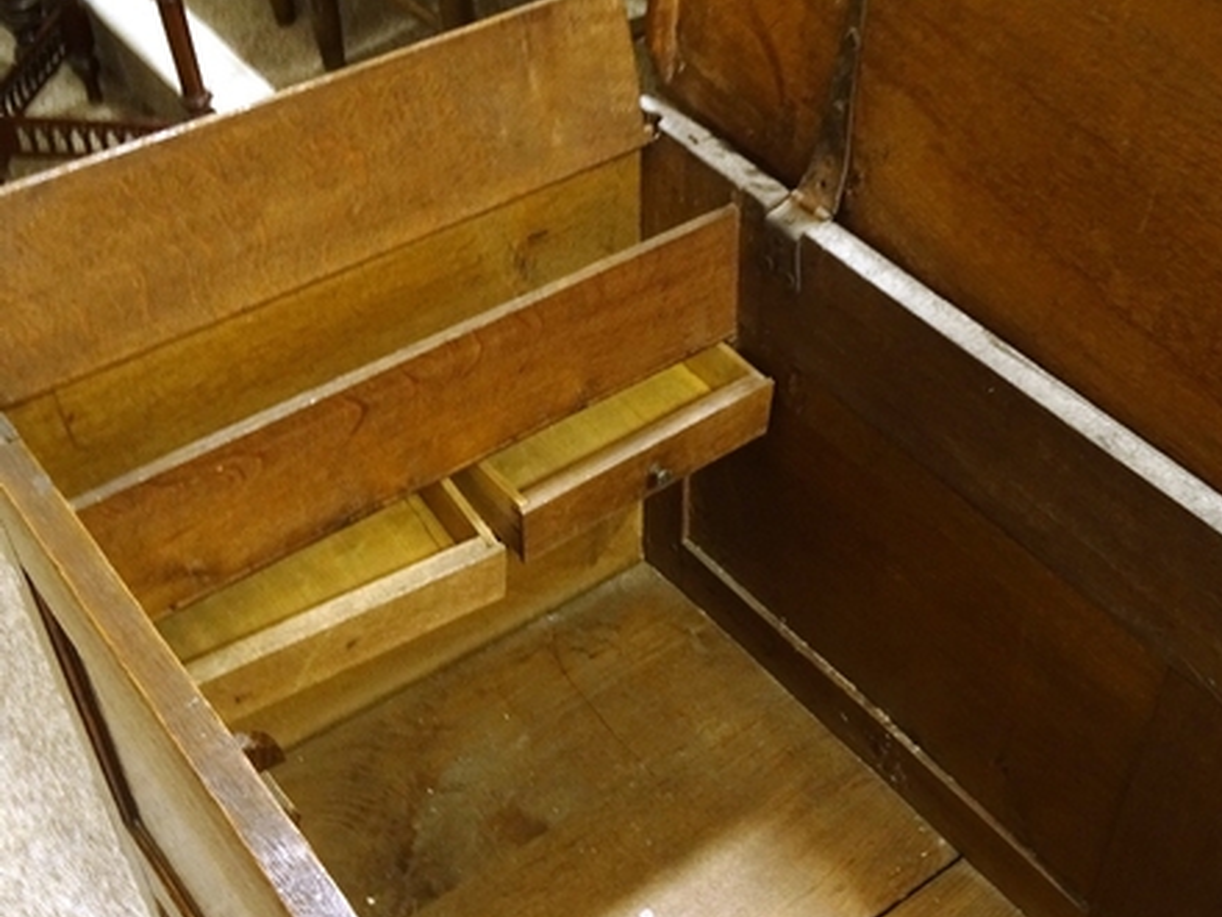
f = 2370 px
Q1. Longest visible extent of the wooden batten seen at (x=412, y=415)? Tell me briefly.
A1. Approximately 0.42 m.

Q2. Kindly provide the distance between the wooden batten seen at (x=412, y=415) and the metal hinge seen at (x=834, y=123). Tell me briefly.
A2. Straight line: 0.31 m.

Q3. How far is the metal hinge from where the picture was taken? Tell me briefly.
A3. About 1.45 m from the camera.

